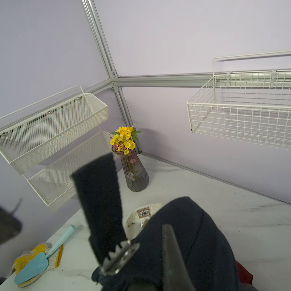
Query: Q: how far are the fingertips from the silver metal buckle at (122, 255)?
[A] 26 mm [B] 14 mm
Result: A
